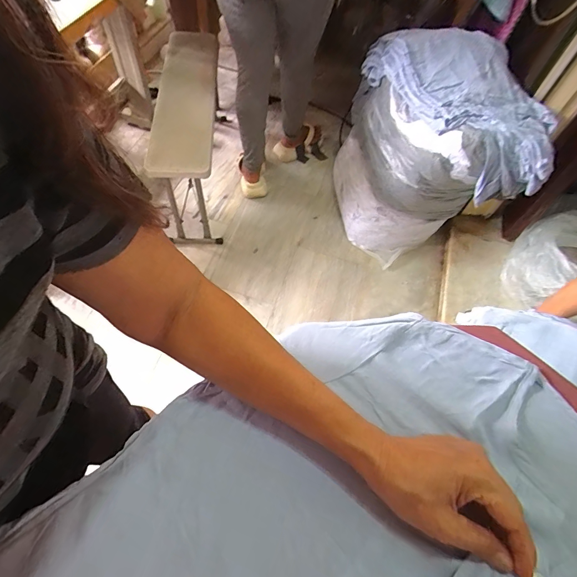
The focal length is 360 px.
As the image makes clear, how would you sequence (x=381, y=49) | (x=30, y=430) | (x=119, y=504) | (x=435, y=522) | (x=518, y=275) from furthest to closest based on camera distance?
1. (x=518, y=275)
2. (x=381, y=49)
3. (x=119, y=504)
4. (x=435, y=522)
5. (x=30, y=430)

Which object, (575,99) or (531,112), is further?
(575,99)

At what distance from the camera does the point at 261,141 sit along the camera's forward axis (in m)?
1.35

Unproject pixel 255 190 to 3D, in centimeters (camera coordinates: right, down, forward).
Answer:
(-14.6, -43.5, 158.9)

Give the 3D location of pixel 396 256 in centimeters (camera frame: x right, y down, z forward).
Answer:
(45.6, -13.4, 151.3)

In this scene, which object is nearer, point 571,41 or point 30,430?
point 30,430

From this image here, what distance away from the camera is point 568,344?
62.0cm

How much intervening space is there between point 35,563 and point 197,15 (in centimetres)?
174.6

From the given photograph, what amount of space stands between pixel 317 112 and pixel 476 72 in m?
0.94

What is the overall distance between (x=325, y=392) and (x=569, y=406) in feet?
0.85

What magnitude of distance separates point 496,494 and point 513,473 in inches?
3.28

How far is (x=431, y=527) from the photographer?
0.864 ft

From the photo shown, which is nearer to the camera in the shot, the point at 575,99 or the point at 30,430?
the point at 30,430

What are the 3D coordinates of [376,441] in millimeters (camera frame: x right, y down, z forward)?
(70, 123, 288)

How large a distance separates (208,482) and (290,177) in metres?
1.54

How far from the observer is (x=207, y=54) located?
1.46 metres

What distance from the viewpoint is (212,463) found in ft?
1.04

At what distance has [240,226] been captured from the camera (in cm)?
150.2

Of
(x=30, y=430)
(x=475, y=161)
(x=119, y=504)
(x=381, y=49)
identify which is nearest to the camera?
(x=30, y=430)

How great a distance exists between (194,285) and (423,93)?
3.588 feet

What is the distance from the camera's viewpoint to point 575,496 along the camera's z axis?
31.2 centimetres

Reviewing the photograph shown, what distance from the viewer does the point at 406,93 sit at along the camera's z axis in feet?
3.61

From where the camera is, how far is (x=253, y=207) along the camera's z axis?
5.162ft
